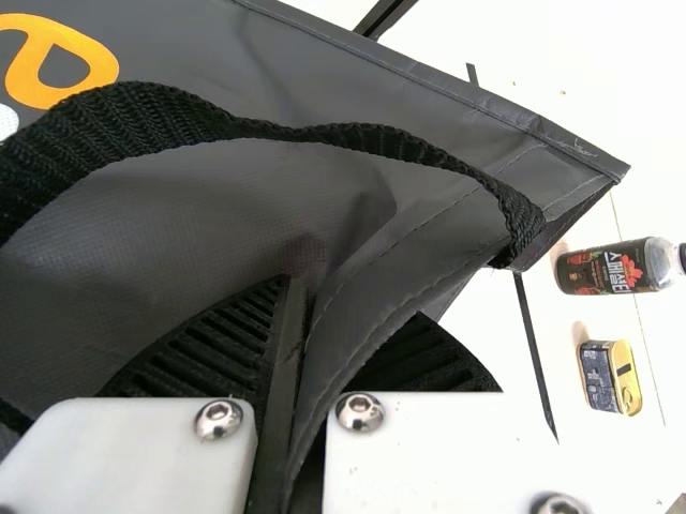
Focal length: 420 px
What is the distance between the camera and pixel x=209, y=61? 23.0 cm
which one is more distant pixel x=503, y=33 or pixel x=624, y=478 pixel x=624, y=478
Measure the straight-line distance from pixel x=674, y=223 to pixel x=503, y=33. 40.8 cm
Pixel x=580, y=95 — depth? 71.0 cm
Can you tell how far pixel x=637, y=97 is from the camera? 66.5 cm
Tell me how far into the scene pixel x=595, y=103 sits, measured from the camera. 71.9 cm
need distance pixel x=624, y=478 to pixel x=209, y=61 74.3 cm
